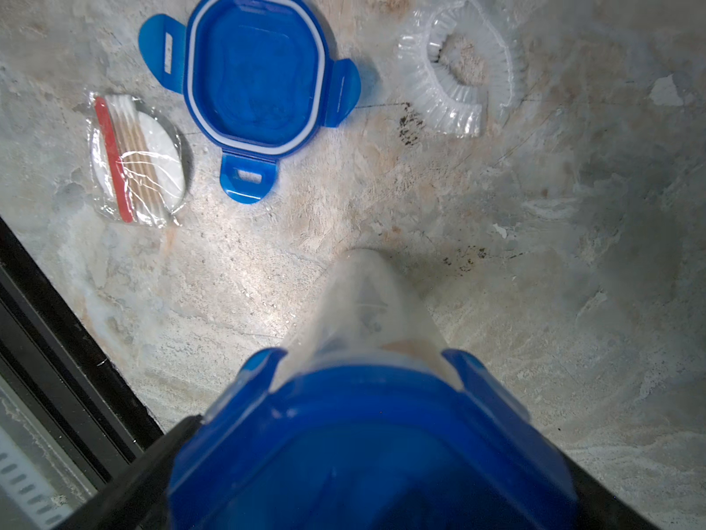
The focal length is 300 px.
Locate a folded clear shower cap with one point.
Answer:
(454, 83)

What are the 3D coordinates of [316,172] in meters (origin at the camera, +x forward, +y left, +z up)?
(0.189, 0.023, 0.055)

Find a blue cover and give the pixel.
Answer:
(371, 436)

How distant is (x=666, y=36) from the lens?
6.68 inches

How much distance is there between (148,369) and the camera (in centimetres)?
22.2

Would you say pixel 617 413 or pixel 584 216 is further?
pixel 617 413

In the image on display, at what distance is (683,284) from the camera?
205mm

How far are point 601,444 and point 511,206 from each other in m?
0.193

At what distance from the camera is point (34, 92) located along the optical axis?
0.177 metres

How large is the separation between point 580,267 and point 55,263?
361 mm

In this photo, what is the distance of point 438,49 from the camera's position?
16.8 cm

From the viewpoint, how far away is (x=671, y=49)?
0.562 feet

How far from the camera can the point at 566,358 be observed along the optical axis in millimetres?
219

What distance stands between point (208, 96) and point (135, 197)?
7.9cm

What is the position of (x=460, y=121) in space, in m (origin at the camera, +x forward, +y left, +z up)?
(0.173, -0.062, 0.077)

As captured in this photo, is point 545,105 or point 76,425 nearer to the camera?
point 545,105

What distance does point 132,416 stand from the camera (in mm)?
232

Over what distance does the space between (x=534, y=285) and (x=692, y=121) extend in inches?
4.87

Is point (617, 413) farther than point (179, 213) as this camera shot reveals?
Yes
